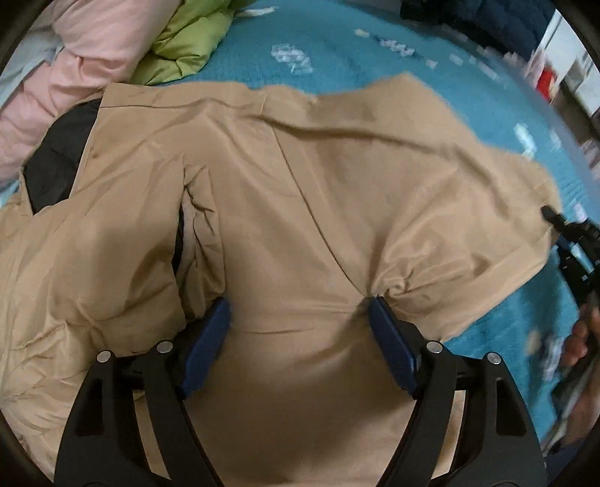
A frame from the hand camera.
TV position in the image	Not in frame
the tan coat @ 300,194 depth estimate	12 cm
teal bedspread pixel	337,48
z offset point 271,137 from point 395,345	5 cm
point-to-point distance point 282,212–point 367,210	4 cm
